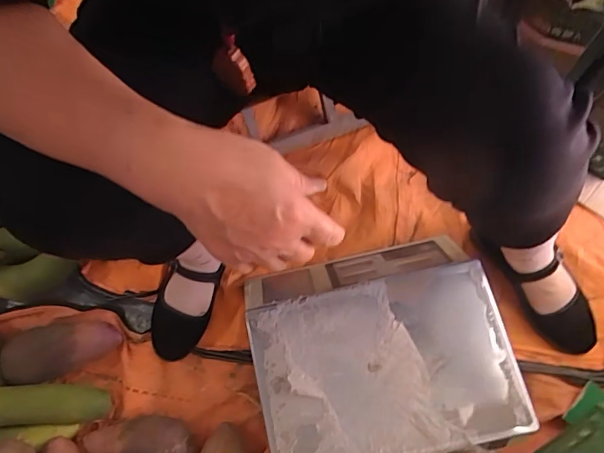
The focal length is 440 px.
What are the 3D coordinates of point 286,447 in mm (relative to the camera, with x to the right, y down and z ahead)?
(-21, 282, 534)

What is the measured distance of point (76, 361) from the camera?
0.636 meters

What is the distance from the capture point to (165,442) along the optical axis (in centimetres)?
57.2

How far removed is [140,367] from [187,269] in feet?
0.572

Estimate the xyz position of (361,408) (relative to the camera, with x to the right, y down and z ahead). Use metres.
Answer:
(0.076, 0.236, 0.550)

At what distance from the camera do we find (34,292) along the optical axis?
709mm

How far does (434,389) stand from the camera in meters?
0.558

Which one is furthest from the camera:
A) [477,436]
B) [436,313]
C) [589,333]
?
[589,333]

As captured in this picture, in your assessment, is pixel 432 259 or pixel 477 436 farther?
pixel 432 259

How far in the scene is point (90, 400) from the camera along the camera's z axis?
2.074ft

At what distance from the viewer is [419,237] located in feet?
2.414

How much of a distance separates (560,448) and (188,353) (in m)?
0.522

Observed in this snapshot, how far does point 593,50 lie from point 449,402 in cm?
49.3

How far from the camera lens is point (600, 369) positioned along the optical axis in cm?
65.6

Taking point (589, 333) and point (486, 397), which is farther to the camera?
point (589, 333)

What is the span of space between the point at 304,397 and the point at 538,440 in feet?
1.120

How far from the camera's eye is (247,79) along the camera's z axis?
0.338 m

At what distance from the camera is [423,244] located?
27.75 inches

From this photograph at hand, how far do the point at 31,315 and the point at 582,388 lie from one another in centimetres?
86.7

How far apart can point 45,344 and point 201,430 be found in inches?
10.22

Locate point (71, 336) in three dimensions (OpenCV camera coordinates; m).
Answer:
(-0.342, 0.165, 0.627)

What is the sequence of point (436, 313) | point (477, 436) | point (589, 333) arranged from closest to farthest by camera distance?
point (477, 436), point (436, 313), point (589, 333)

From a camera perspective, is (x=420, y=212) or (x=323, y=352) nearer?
(x=323, y=352)
